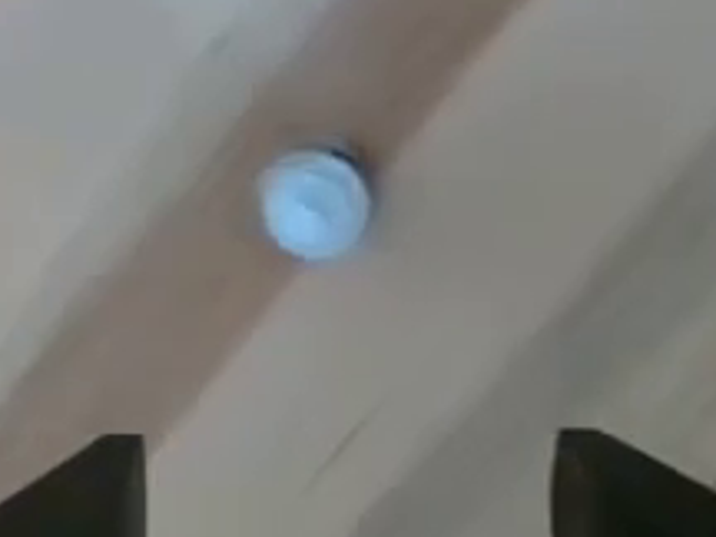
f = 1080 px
Input: Give me the depth of point (691, 343).
Output: The depth is 21.5 centimeters.
Input: In this photo, does point (648, 97) lie less than 10 centimeters from the point the shot was taken from? Return a boolean.
Output: false
Input: I'd like the distance from the camera to point (704, 190).
Output: Estimated at 20.9 centimeters.
Input: From this vantage point, how far off is point (124, 164)?
Output: It's 21.2 centimeters away.
Input: I'd like the distance from the camera to point (618, 150).
Output: Looks like 20.8 centimeters.
Input: Please tell me the depth of point (207, 386) as seen from the camera.
Output: The depth is 22.0 centimeters.
